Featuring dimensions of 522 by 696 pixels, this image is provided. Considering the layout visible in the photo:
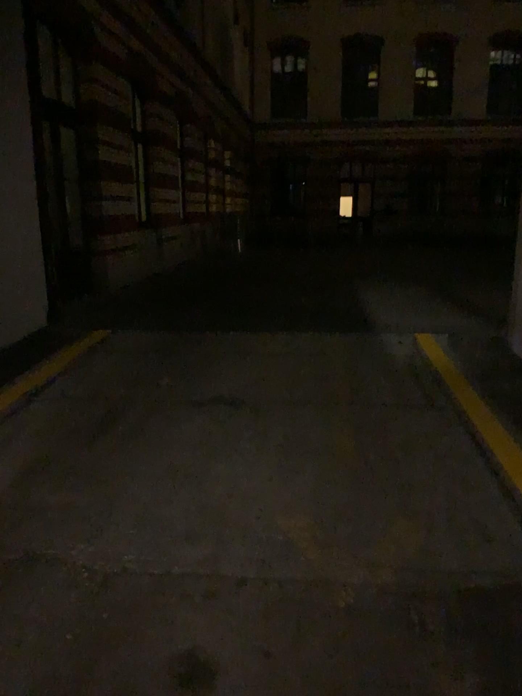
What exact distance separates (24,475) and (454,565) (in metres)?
2.16

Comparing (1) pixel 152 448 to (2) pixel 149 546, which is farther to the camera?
(1) pixel 152 448

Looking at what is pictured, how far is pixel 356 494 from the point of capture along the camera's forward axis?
2.82 m

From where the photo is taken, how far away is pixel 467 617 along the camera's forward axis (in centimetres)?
204

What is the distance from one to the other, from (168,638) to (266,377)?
2578 millimetres

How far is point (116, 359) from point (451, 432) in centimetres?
277

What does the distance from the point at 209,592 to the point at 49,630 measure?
22.7 inches

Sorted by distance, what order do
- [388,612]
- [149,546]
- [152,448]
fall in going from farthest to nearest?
[152,448], [149,546], [388,612]

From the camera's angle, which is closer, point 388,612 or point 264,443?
point 388,612

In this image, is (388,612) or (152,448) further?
(152,448)

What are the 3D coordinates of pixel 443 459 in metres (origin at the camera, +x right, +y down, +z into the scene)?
(1.01, 0.65, 3.15)

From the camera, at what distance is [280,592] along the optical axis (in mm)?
2176

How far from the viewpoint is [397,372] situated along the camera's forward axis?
4484 millimetres

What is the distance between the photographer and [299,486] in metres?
2.91

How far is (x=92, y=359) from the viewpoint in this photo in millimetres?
4859

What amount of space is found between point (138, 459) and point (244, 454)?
1.94 ft

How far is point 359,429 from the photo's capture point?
11.6ft

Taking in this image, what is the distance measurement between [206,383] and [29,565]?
212 cm

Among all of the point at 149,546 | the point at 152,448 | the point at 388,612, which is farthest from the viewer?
the point at 152,448

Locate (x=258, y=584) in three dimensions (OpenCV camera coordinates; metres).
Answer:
(-0.01, 0.94, 2.22)

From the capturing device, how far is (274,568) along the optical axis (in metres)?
2.31

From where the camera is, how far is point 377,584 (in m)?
2.21

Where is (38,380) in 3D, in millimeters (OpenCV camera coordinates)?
(-1684, 306, 4359)
